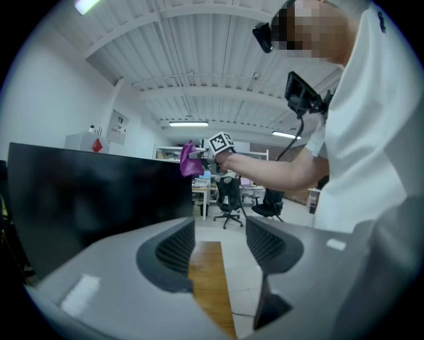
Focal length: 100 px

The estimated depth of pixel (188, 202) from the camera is 0.41 m.
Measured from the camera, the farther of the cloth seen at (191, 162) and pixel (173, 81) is pixel (173, 81).
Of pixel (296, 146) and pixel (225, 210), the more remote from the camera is pixel (296, 146).
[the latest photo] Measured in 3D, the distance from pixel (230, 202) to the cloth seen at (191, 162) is 1.49 m.
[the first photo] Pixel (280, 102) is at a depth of 1.67 m.
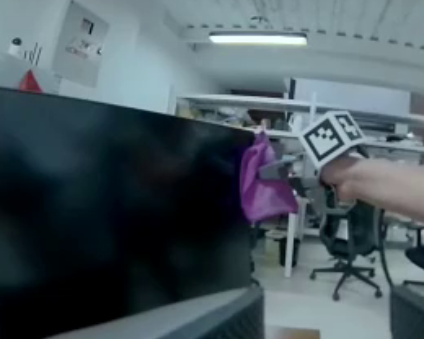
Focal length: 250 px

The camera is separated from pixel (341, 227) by 1.56 m.
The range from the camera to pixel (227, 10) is 2.74 m.
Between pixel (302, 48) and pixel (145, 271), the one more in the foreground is pixel (145, 271).
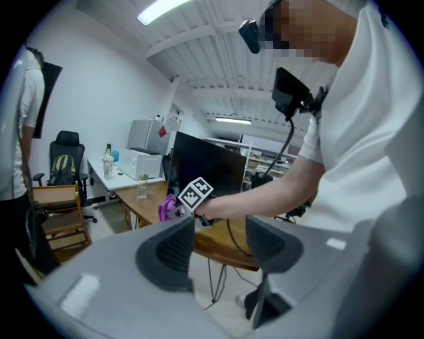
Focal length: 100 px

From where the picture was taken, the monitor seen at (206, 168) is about 0.49 m away.
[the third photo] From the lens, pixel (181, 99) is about 2.03 m away.
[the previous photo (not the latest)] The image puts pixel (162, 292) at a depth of 0.33 m.
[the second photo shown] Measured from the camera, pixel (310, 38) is 2.82 m away.
